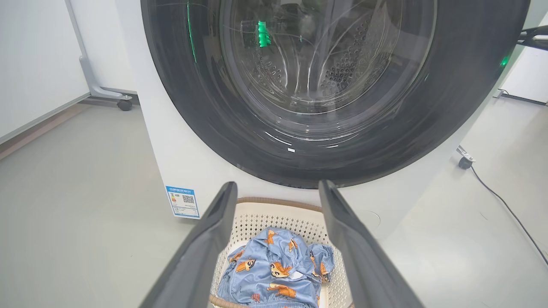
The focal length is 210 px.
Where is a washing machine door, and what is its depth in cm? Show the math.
Position in the image: (205, 106)
Opposite edges: (168, 94), (488, 94)
Size in the image = 488 - 168 = 320 px
Physical size ~ 46.9 cm
Depth = focal length * physical size / size in the image = 210 * 46.9 / 320 = 30.8 cm
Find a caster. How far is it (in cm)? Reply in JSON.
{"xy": [464, 161], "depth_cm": 98.3}
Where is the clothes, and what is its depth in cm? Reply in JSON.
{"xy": [278, 274], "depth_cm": 39.1}
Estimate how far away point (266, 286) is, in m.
0.383
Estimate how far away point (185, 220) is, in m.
0.584
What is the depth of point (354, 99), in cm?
38.3
